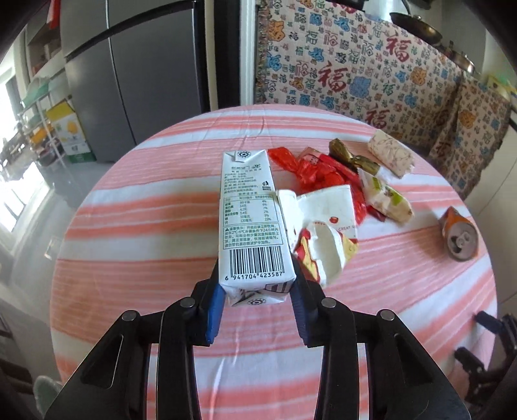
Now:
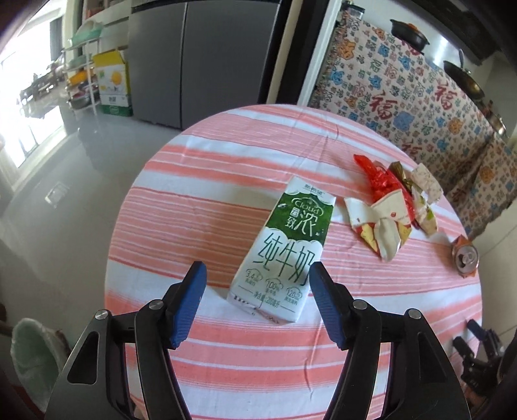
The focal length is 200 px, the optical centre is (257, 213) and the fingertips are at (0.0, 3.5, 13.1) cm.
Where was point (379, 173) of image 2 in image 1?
[304, 164]
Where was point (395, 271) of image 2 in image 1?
[345, 298]
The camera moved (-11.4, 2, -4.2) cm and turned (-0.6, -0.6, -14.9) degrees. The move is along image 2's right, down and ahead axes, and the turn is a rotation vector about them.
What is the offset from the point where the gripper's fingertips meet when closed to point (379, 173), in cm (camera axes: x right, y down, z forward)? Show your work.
Same point in image 1: (304, 164)
Lens distortion: too large to triangulate
Depth ≈ 24.5 cm
Right of the camera ≈ 17.6 cm
Down from the camera ≈ -5.8 cm
Offset = (right, down, depth) - fingertips = (17.6, -5.8, 24.5) - (0.0, 3.5, 13.1) = (17.6, -9.3, 11.4) cm
Would closing now pinch that exact spot? no
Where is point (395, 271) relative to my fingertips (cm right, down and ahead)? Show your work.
Same point in image 1: (345, 298)
Lens distortion: too large to triangulate
Depth ≈ 19.1 cm
Right of the camera ≈ 16.8 cm
Down from the camera ≈ 7.0 cm
Offset = (right, down, depth) - fingertips = (16.8, 7.0, 19.1) - (0.0, 3.5, 13.1) = (16.8, 3.5, 6.0) cm
Would closing now pinch that exact spot? no
